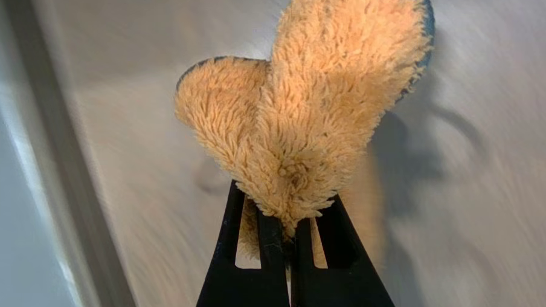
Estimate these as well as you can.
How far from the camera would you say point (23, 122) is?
36.7 centimetres
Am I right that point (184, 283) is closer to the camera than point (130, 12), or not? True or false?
false
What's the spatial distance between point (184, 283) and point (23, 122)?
24.9 centimetres
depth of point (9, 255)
33.7 centimetres
